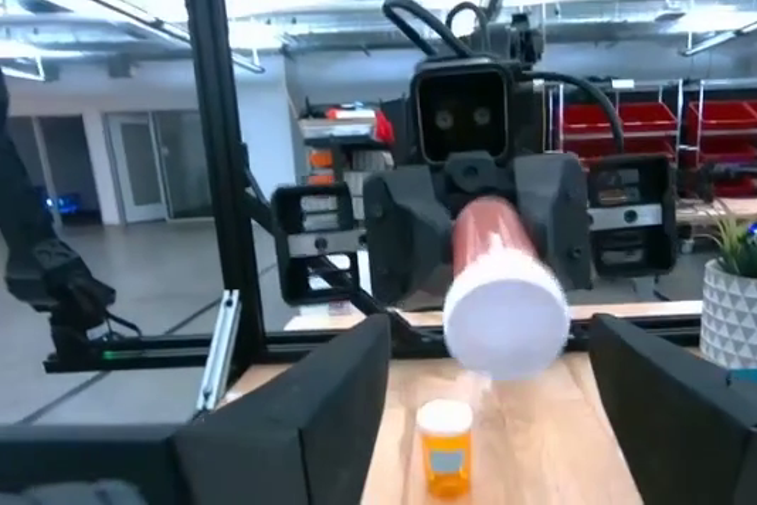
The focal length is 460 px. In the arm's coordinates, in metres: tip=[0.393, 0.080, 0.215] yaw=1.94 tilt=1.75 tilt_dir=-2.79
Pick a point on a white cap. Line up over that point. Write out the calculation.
White cap: at (506, 324)
Spot straight below the gripper: (489, 329)
Offset right in the image ≈ 0.003 m
Offset up in the image ≈ -0.015 m
Image right, in the arm's axes = (cos(yaw), sin(yaw)) = (cos(1.94), sin(1.94)) = (-0.361, 0.933)
Image up, in the arm's axes = (-sin(yaw), cos(yaw)) = (-0.933, -0.361)
Move = offset right · image right + offset up · image up = 0.003 · (-0.361, 0.933) + (-0.015) · (-0.933, -0.361) = (0.013, 0.008) m
Goal = tip + move = (0.393, 0.080) + (0.013, 0.008) = (0.406, 0.088) m
Length of the move = √(0.013² + 0.008²) = 0.015 m
Lined up before moving (within 0.02 m)? 0.015 < 0.02, so yes
